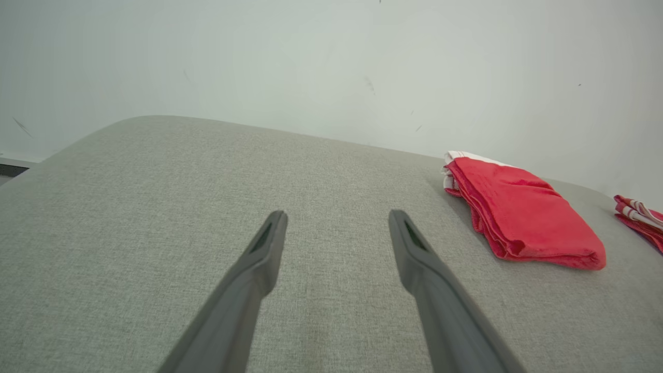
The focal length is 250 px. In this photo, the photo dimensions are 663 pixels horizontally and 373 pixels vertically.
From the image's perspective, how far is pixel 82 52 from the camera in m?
0.560

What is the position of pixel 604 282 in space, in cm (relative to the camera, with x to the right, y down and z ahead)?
(29.7, 11.4, 25.5)

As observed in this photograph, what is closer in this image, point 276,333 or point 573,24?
point 276,333

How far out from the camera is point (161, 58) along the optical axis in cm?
57.2

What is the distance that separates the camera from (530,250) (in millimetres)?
234

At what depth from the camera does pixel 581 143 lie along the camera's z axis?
714mm

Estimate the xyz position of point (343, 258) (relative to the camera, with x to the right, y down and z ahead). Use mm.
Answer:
(12, 70, 218)

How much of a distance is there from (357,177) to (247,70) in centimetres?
42.3

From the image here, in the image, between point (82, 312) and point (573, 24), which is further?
point (573, 24)

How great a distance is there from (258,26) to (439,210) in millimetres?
524

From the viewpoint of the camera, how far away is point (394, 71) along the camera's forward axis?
0.600 m

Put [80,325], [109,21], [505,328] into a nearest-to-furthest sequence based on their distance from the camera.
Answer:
1. [80,325]
2. [505,328]
3. [109,21]

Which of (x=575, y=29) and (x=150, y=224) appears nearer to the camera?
(x=150, y=224)

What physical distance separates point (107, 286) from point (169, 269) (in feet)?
0.124

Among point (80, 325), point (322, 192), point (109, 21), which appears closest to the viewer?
point (80, 325)

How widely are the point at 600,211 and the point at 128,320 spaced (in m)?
0.673

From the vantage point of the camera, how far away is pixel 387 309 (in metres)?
0.188

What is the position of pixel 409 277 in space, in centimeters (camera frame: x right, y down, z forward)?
(2.5, 3.1, 7.9)

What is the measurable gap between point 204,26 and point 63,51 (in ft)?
1.148

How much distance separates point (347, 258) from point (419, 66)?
21.25 inches

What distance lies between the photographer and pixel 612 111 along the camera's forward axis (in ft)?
2.181

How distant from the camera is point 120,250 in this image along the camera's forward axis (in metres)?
0.190

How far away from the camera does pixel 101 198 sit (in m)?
0.234
